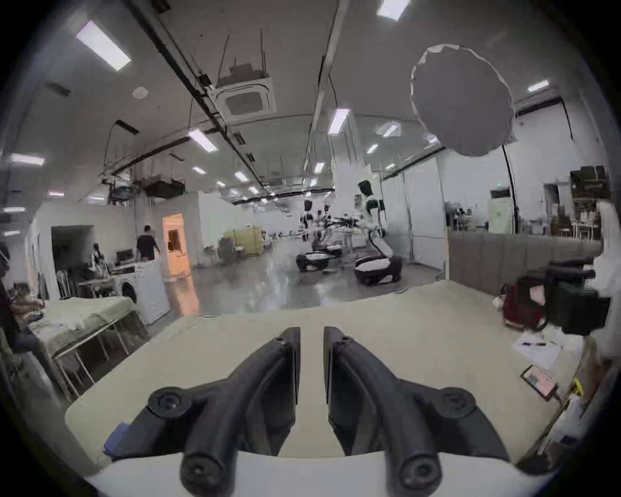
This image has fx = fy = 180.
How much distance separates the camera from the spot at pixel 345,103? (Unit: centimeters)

479.0 cm

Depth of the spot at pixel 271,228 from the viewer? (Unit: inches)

301.8 in

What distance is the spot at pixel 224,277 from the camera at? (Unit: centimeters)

450.3 cm

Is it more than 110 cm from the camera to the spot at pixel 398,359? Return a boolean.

false

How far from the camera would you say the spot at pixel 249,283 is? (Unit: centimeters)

367.5 cm

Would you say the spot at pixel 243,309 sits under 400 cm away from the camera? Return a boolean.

true

